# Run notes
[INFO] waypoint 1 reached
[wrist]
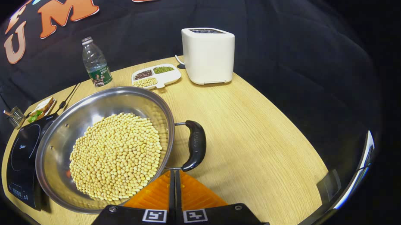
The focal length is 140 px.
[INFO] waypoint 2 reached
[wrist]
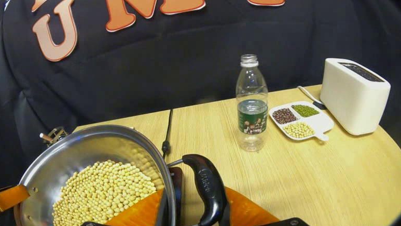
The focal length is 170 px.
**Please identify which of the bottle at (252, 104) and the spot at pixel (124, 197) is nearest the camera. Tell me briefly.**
The spot at pixel (124, 197) is closest.

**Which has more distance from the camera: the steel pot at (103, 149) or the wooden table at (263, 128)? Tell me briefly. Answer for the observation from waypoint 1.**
The wooden table, by depth.

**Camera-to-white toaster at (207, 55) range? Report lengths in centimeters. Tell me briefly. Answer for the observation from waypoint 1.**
I'd say 29.8 centimeters.

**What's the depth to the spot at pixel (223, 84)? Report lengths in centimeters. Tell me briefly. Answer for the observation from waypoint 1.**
Somewhere near 36.7 centimeters.

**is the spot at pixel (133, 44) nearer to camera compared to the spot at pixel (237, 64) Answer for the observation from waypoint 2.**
yes

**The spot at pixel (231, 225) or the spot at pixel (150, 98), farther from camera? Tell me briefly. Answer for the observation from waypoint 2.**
The spot at pixel (150, 98).

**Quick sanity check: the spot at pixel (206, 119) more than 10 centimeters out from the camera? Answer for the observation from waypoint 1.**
yes

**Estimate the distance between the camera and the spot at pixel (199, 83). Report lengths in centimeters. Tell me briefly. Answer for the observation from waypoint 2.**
Close to 62.1 centimeters.

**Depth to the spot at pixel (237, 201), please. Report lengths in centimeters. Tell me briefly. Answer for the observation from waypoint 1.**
About 14.6 centimeters from the camera.

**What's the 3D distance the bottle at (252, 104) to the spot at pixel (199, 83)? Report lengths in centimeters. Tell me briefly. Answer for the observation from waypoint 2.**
Approximately 36.7 centimeters.

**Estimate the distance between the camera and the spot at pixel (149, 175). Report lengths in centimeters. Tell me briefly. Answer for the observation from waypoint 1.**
Looks like 16.2 centimeters.

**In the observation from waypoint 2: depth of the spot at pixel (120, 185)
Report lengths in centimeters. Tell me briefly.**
17.4 centimeters, roughly.

